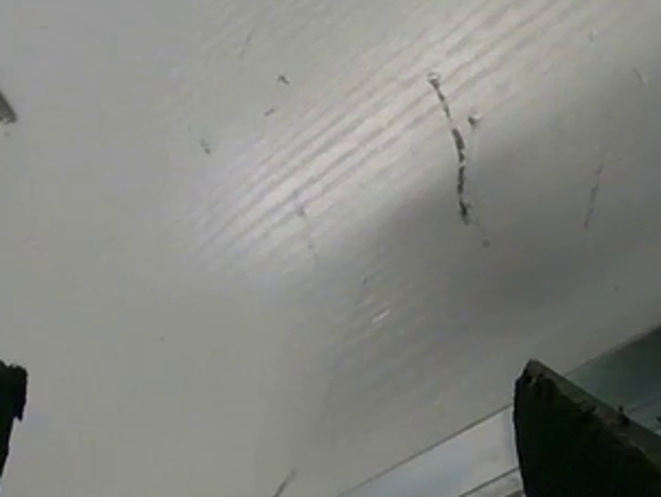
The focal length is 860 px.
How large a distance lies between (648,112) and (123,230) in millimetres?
156

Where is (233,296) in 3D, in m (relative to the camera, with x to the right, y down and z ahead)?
(-0.030, 0.015, 0.262)

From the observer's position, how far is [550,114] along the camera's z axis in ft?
0.74

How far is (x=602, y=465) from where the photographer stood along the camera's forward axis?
10.5cm

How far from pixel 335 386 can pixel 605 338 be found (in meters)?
0.08

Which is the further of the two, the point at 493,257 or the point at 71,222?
the point at 71,222

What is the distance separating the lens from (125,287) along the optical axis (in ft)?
0.90

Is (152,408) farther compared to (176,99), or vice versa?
(152,408)

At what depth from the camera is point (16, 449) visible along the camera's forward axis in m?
0.30

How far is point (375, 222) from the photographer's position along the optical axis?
0.802 ft

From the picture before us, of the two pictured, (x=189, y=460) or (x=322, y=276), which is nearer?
(x=322, y=276)

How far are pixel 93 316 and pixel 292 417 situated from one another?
7.4 centimetres

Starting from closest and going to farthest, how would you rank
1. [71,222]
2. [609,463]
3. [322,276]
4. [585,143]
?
[609,463]
[585,143]
[322,276]
[71,222]

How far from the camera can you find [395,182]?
24.0 centimetres

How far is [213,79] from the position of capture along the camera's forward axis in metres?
0.25

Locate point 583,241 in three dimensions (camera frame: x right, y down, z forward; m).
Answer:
(0.066, -0.002, 0.229)

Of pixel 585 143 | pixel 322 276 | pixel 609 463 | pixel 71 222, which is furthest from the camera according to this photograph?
pixel 71 222

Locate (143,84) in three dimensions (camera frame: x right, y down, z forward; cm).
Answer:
(-5.6, -4.9, 25.6)

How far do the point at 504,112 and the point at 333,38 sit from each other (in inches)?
1.99

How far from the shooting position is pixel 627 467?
98 mm

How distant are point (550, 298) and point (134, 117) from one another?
13.2 cm

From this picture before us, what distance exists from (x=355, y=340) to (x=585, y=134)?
0.09m

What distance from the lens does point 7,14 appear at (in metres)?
0.27
